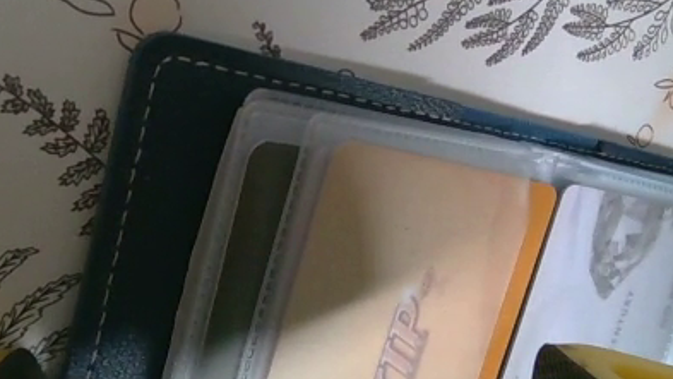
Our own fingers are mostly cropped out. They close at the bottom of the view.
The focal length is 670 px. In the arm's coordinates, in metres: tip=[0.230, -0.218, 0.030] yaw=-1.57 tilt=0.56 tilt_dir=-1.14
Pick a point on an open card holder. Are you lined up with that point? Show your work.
Open card holder: pixel (137, 235)
Spot straight below the gripper: (246, 340)
Offset right in the picture: about -0.015 m
Offset up in the picture: about 0.019 m
Picture right, in the arm's axes = (cos(yaw), sin(yaw)) = (cos(-1.57), sin(-1.57)) = (0.001, -1.000)
Picture up, in the arm's axes = (-sin(yaw), cos(yaw)) = (1.000, 0.001)
Move = offset right * picture right + offset up * picture up = -0.015 * (0.001, -1.000) + 0.019 * (1.000, 0.001) = (0.019, 0.015) m
New position = tip + move = (0.230, -0.218) + (0.019, 0.015) = (0.249, -0.203) m
Distance to move = sqrt(0.019^2 + 0.015^2) = 0.024 m
Lined up (within 0.02 m)? 0.024 >= 0.02, so no
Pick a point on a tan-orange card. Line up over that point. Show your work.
Tan-orange card: pixel (403, 338)
Spot straight below the gripper: (246, 340)
Offset right in the picture: about 0.030 m
Offset up in the picture: about -0.008 m
Picture right, in the arm's axes = (cos(yaw), sin(yaw)) = (cos(-1.57), sin(-1.57)) = (0.001, -1.000)
Picture up, in the arm's axes = (-sin(yaw), cos(yaw)) = (1.000, 0.001)
Move = offset right * picture right + offset up * picture up = 0.030 * (0.001, -1.000) + (-0.008) * (1.000, 0.001) = (-0.008, -0.030) m
New position = tip + move = (0.230, -0.218) + (-0.008, -0.030) = (0.222, -0.248) m
Distance to move = sqrt((-0.008)^2 + (-0.030)^2) = 0.031 m
Lined up to begin with (within 0.02 m)? 0.031 >= 0.02, so no
